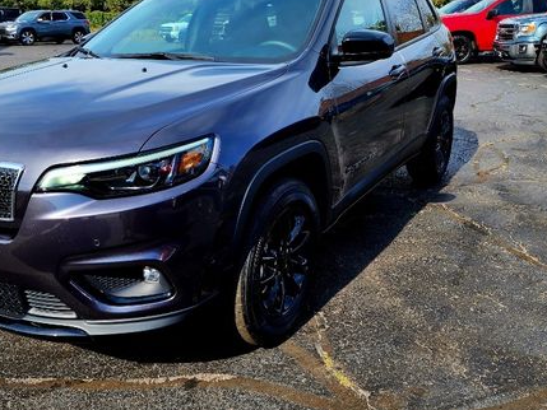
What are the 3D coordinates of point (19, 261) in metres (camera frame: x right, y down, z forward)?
(-0.92, 0.21, 2.05)

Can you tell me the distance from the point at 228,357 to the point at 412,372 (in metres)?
0.84

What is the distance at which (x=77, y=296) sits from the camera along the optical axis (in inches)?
82.7

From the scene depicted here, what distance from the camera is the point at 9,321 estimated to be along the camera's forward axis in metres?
2.24

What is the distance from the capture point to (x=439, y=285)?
11.7 ft

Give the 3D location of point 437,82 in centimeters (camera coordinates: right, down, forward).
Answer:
(135, -102, 487)

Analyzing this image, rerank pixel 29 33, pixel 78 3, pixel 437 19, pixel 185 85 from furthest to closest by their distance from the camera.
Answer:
pixel 78 3
pixel 29 33
pixel 437 19
pixel 185 85

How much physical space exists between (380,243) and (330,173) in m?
1.32

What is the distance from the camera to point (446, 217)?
4.75 metres

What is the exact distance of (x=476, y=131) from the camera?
311 inches

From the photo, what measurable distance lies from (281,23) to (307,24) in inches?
6.5

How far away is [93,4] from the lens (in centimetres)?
5319

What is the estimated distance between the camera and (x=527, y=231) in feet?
14.7

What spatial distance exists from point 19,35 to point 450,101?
24.7m

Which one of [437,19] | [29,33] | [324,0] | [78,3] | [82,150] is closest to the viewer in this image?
[82,150]

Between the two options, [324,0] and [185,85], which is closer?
[185,85]

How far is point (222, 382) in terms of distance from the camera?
2596mm

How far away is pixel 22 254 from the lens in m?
2.04

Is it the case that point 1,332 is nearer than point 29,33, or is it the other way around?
point 1,332

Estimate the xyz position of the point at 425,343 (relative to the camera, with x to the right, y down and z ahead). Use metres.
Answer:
(0.74, 0.68, 2.96)

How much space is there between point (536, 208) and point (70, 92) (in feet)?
13.0

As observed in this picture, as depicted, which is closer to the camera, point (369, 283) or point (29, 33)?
point (369, 283)

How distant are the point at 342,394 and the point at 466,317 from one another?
101cm
